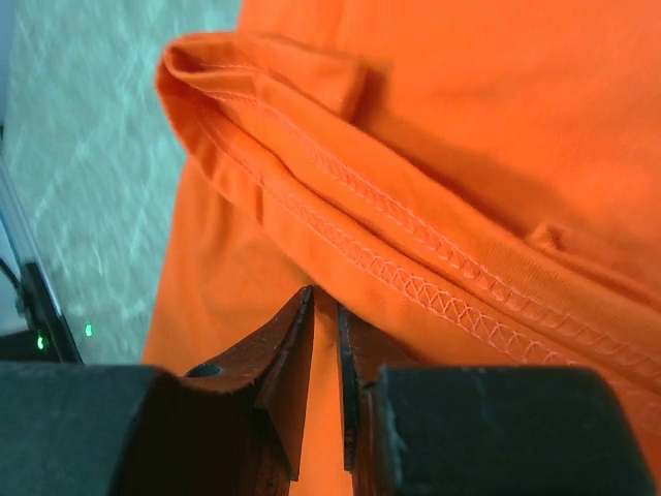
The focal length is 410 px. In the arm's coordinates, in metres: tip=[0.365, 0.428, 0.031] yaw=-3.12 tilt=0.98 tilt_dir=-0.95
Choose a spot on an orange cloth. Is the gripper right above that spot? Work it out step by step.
Orange cloth: at (441, 162)
Spot straight below the gripper: (324, 296)
Gap right in the picture ≈ 0.045 m
Gap up in the picture ≈ 0.046 m
Picture right, in the arm's axes = (cos(yaw), sin(yaw)) = (cos(-3.12), sin(-3.12)) = (-1.000, -0.022)
Picture up, in the arm's axes = (-sin(yaw), cos(yaw)) = (0.022, -1.000)
Move = gap right × picture right + gap up × picture up = 0.045 × (-1.000, -0.022) + 0.046 × (0.022, -1.000) = (-0.044, -0.047) m
Goal = tip + move = (0.365, 0.428) + (-0.044, -0.047) = (0.321, 0.381) m
Length of the move = √((-0.044)² + (-0.047)²) = 0.064 m
Lined up (within 0.02 m)? 0.064 ≥ 0.02, so no
